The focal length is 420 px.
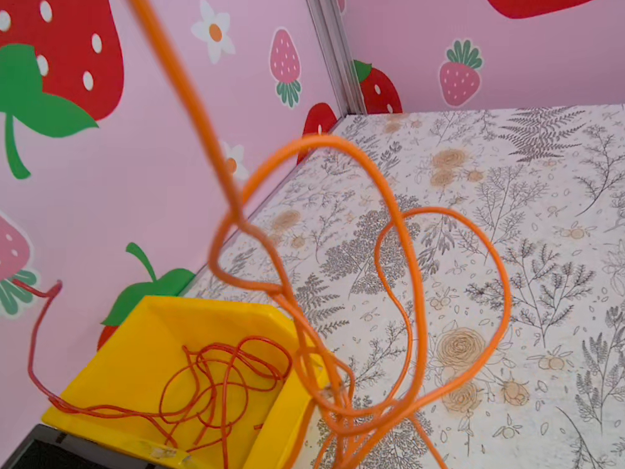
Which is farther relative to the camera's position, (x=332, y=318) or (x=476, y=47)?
(x=476, y=47)

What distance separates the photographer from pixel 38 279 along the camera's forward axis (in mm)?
453

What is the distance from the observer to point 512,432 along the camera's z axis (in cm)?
25.6

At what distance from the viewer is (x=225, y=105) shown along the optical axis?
60.7 centimetres

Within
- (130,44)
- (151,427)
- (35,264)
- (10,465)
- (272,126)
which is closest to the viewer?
(10,465)

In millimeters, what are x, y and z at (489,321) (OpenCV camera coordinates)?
(149, 68, 330)

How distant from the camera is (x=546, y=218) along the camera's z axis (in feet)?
1.291

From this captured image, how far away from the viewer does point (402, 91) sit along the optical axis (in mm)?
737

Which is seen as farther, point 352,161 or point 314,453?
point 352,161

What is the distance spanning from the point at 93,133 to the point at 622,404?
20.82 inches

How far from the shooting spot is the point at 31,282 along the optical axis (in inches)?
17.66

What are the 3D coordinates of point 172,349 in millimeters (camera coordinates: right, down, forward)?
(-128, 103, 406)

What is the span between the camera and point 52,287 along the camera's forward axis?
462mm

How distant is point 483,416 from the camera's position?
27.3 centimetres

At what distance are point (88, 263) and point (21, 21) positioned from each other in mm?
209

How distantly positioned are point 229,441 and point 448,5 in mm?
589

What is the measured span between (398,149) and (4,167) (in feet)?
1.413
